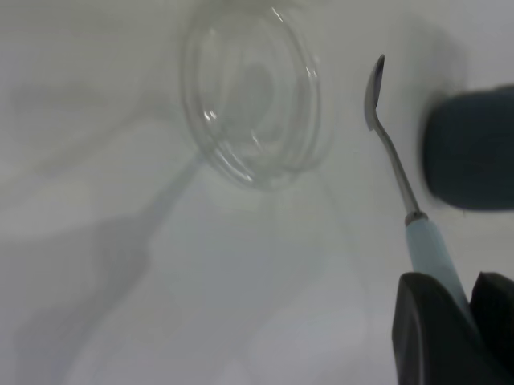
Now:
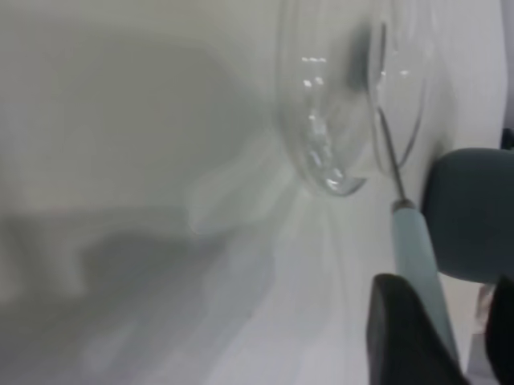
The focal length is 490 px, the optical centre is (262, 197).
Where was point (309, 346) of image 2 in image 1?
[298, 278]
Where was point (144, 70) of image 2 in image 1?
[115, 130]
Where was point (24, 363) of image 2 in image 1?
[78, 288]
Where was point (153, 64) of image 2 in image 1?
[121, 125]
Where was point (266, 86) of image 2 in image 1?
[210, 112]
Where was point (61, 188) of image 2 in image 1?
[80, 202]
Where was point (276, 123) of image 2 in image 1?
[225, 133]
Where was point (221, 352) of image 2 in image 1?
[210, 282]
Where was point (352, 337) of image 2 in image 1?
[349, 271]
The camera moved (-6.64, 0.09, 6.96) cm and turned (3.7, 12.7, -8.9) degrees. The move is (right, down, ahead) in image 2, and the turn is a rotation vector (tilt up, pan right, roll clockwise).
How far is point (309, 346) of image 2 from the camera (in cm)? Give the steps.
In image 1: (298, 278)
Lens distortion: small
Without the rotation = (298, 278) rotated by (-3.7, -12.7, 8.9) degrees = (173, 308)
Parallax in x = 173 - 309 = -136 px
Pixels from centre = 173 - 262 = -89 px
Depth = (focal length · move right - pixels from centre · move ahead) / parallax = (490 · (-6.64) - (-89) · 6.96) / (-136) = (-3253.6 - (-619.44)) / (-136) = -2634.16 / (-136) = 19.4 cm
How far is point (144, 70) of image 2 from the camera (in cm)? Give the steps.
In image 1: (115, 130)
Lens distortion: small
Without the rotation = (115, 130) rotated by (-3.7, -12.7, 8.9) degrees = (0, 124)
Parallax in x = 0 - 144 = -144 px
Pixels from centre = 0 - 262 = -262 px
Depth = (focal length · move right - pixels from centre · move ahead) / parallax = (490 · (-6.64) - (-262) · 6.96) / (-144) = (-3253.6 - (-1823.52)) / (-144) = -1430.08 / (-144) = 9.9 cm
